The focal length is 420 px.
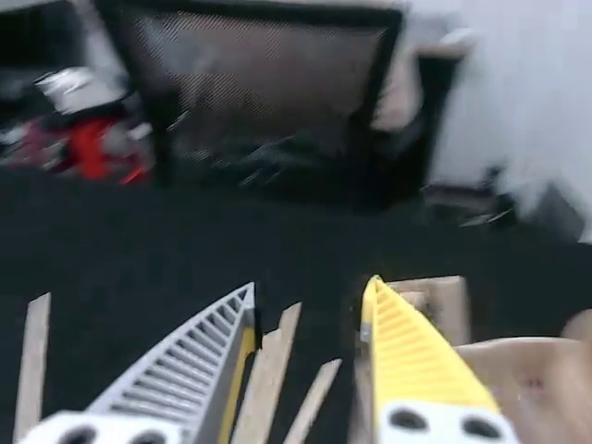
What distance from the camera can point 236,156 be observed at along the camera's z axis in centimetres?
73.3

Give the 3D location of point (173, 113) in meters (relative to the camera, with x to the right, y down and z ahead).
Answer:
(-0.187, -0.172, 0.701)

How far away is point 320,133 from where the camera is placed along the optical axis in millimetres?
709

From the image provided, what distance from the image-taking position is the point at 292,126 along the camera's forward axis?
2.300 feet

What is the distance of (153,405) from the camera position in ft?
0.26

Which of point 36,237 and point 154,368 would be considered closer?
point 154,368

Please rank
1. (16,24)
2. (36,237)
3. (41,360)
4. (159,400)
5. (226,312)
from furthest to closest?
(16,24)
(36,237)
(41,360)
(226,312)
(159,400)

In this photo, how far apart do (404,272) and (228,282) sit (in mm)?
179

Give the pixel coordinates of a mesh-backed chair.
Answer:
[269, 87]

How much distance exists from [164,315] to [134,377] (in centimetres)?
30.2

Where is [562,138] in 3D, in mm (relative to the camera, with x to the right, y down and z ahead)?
(894, -253, 1361)

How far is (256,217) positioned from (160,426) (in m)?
0.42

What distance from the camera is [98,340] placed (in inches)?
13.73

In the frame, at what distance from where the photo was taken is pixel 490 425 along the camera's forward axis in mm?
73

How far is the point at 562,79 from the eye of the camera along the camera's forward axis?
4.421 ft

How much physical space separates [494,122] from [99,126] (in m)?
1.38

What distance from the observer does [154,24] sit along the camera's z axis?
0.59 m

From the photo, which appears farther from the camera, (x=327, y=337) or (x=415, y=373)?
(x=327, y=337)
